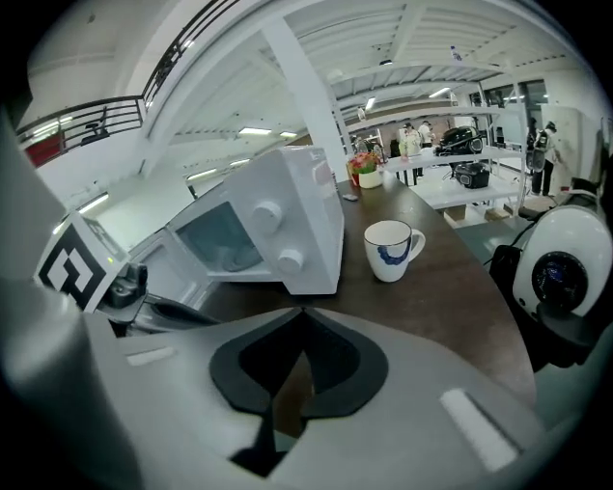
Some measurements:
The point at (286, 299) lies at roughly 0.289 m from the camera.
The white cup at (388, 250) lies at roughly 0.200 m from the camera.
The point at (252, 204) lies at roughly 0.182 m from the camera.
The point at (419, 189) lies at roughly 1.374 m from the camera.
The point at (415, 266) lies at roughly 0.230 m from the camera.
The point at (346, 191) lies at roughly 0.774 m from the camera.
